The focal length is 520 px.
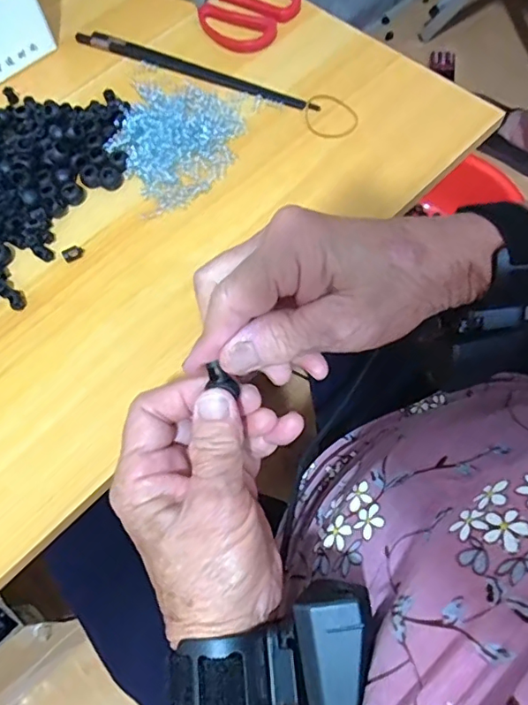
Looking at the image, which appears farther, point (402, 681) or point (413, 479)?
point (413, 479)

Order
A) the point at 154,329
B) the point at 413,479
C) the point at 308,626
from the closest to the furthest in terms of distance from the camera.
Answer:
the point at 308,626 → the point at 413,479 → the point at 154,329

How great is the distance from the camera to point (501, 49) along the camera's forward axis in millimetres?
1184

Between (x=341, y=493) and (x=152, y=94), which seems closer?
(x=341, y=493)

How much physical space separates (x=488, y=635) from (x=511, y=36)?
1421mm

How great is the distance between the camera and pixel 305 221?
23.0cm

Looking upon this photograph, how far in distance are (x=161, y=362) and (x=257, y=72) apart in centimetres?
28.6

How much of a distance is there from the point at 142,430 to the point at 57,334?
150 mm

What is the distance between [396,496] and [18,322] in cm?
28.5

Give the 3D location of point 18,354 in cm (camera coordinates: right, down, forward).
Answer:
(-17.1, 0.2, 36.4)

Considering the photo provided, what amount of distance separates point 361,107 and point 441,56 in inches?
37.23

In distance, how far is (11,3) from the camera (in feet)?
1.497

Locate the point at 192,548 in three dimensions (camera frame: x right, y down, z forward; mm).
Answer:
(-31, 86, 229)

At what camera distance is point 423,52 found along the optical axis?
123.8 cm

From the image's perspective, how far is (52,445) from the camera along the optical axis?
0.341 metres

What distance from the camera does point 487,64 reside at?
46.53 inches

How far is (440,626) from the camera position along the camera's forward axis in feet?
0.687

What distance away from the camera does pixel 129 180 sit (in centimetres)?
42.8

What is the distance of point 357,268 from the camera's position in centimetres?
22.9

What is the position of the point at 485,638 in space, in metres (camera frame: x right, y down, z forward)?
(0.084, 0.109, 0.199)

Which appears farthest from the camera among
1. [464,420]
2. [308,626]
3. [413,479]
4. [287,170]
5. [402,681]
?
[287,170]

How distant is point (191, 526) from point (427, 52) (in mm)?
1328

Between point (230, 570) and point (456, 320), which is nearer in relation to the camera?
point (230, 570)
